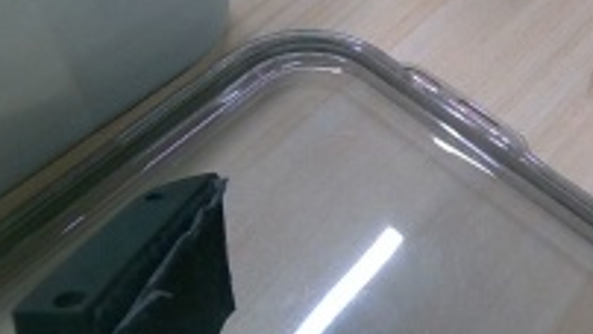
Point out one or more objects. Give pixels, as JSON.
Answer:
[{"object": "clear lid", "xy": [418, 95]}]

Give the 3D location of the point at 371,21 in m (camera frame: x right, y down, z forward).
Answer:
(0.023, -0.044, 0.191)

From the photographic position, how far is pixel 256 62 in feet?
0.59

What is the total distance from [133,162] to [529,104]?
0.352 feet

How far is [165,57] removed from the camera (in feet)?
0.55

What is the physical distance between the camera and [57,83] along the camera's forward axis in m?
0.14

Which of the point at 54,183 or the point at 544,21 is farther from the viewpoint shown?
the point at 544,21

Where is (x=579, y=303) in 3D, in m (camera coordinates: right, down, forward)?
(0.067, 0.032, 0.142)

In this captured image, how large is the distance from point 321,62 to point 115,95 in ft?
0.18

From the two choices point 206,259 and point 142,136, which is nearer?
point 206,259

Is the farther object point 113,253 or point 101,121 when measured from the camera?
point 101,121

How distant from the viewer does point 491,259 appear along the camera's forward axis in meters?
0.15

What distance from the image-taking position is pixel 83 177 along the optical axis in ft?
0.53

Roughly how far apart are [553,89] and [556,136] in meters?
0.02

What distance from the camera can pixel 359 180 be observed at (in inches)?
6.33

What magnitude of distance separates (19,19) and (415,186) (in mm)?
92

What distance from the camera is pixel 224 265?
99 millimetres

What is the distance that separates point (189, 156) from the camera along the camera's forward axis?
0.541ft
